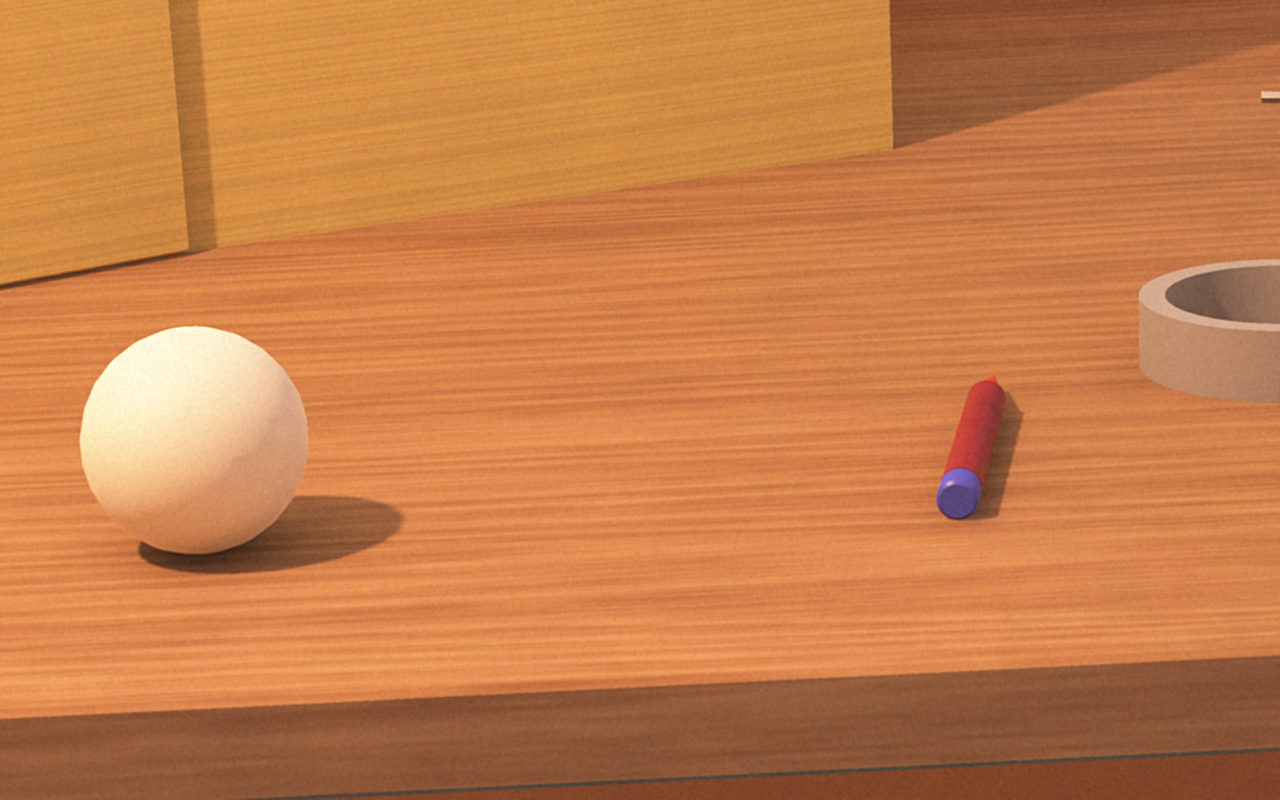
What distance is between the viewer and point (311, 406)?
1208mm

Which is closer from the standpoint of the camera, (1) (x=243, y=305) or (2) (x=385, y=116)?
(1) (x=243, y=305)

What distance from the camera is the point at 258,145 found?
1429 millimetres

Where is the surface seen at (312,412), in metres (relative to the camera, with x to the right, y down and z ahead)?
(-0.109, 0.004, 1.201)

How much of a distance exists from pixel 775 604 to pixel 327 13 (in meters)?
0.506

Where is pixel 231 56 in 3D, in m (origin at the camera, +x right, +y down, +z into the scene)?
(-0.161, -0.135, 1.416)

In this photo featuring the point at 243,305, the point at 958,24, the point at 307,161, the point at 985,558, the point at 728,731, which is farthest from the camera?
the point at 958,24

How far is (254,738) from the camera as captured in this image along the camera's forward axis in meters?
0.948

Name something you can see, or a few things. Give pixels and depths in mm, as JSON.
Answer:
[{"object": "marker", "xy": [971, 450], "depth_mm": 1085}]

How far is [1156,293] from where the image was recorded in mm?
1205

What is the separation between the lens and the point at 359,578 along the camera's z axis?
1034 mm

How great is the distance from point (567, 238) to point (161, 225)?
0.160m

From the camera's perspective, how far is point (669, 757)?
951 mm

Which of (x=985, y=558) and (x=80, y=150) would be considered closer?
(x=985, y=558)

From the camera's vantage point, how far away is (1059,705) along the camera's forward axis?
94.9 cm

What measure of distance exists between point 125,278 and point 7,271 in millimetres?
45

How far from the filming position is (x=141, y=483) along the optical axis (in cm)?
102.9

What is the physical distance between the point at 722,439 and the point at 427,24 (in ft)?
1.171
